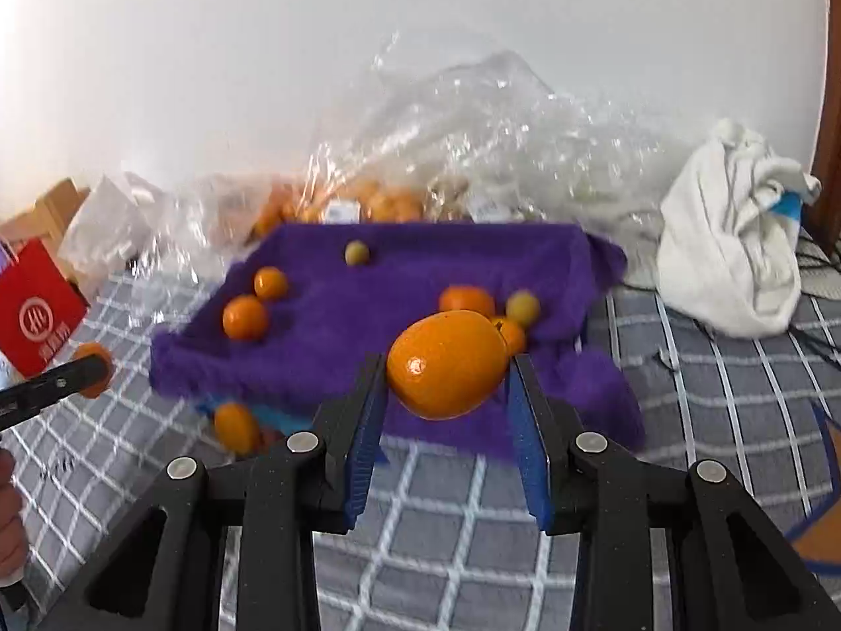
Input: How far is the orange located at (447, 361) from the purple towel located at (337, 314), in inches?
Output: It's about 10.3 inches.
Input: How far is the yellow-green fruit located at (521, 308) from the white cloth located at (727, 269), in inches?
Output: It's about 6.2 inches.
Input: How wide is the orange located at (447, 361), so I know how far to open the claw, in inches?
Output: About 1.3 inches.
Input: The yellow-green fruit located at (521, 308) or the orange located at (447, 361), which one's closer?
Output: The orange is in front.
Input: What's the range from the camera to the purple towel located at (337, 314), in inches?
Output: 13.8 inches, roughly.
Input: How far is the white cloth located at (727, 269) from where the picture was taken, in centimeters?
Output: Depth: 24.0 centimeters.
